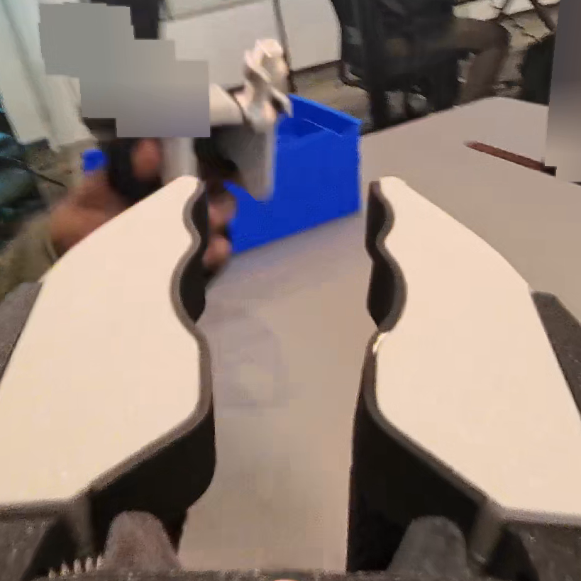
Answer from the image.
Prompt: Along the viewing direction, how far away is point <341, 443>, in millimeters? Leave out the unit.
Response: 356

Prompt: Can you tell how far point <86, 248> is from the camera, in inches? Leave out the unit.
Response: 4.0

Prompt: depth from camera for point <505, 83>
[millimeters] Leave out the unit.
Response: 3673

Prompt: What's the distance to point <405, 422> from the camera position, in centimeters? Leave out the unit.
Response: 7.4

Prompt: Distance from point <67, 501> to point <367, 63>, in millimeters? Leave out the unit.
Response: 1480

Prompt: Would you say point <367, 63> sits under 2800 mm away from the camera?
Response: yes

